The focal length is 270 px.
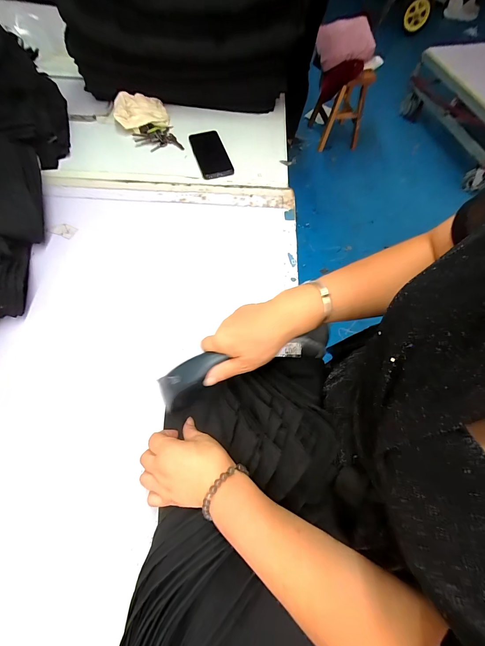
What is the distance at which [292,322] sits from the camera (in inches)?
12.34

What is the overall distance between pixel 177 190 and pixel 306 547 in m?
0.668

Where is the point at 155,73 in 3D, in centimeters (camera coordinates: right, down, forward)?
(-21.8, -62.4, 67.3)

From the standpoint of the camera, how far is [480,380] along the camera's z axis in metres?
0.144

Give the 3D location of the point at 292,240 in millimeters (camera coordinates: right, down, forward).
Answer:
(106, -173, 567)

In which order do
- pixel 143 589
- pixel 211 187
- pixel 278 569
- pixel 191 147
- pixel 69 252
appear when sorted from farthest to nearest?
1. pixel 191 147
2. pixel 211 187
3. pixel 69 252
4. pixel 143 589
5. pixel 278 569

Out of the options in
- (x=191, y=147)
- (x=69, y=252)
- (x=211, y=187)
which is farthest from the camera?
(x=191, y=147)

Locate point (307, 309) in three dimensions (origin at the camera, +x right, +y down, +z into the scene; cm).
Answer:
(7.6, -1.6, 31.0)

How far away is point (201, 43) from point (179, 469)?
0.875m

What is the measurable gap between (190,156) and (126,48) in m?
0.255

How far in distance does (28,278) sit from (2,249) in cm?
6.4

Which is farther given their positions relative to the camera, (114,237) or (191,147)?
(191,147)

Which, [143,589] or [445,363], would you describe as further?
[143,589]

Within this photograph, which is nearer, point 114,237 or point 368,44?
point 114,237

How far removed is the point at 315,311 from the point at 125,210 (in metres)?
0.516

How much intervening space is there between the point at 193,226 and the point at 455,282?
1.800 ft

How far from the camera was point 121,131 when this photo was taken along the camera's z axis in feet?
2.323

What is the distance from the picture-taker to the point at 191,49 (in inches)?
25.54

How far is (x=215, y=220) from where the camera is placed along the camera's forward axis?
2.027 ft

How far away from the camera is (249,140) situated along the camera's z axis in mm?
838

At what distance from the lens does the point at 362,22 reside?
6.189 feet

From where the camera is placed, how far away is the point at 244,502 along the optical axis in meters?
0.279

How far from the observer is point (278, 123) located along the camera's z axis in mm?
820
